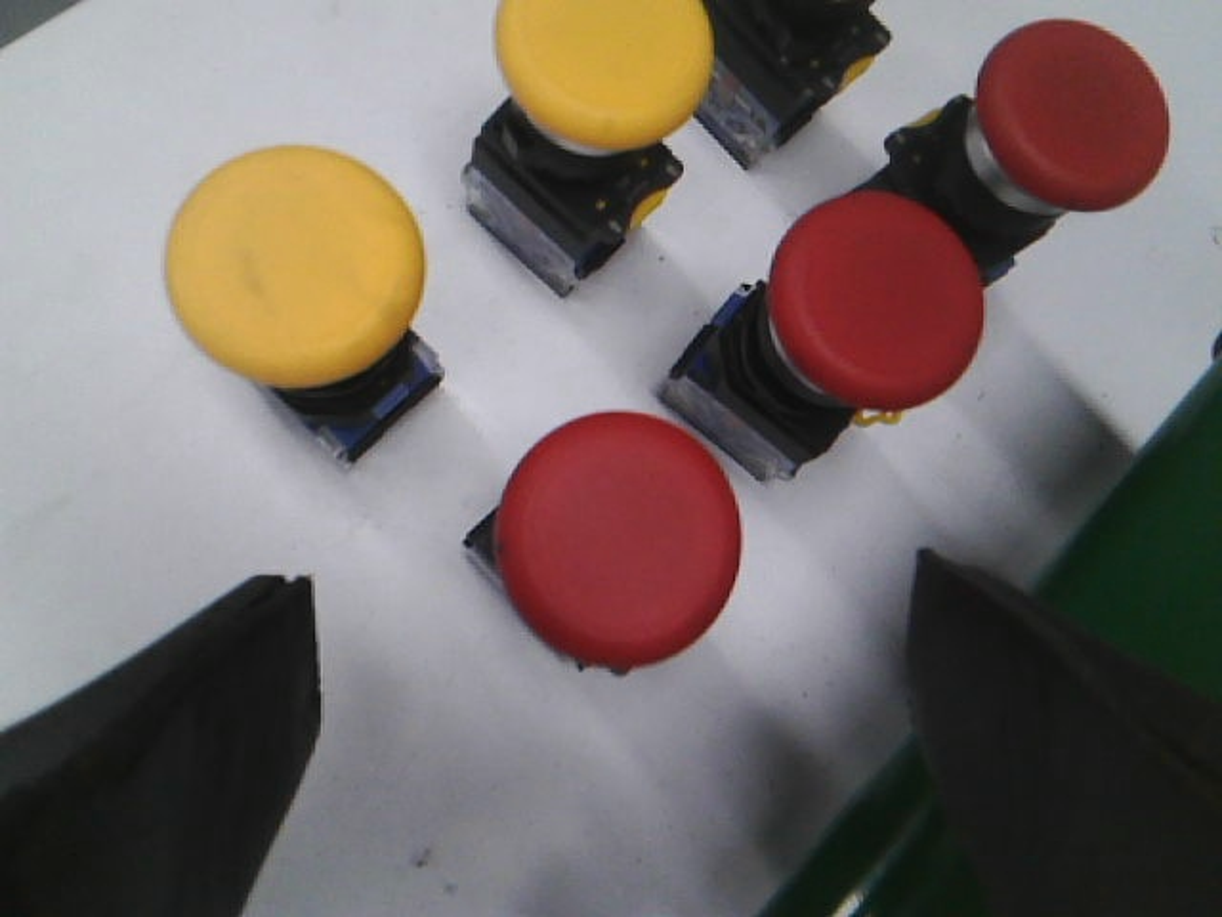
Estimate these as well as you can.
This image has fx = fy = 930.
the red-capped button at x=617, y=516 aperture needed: 3.8 cm
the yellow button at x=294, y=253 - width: 3.7 cm
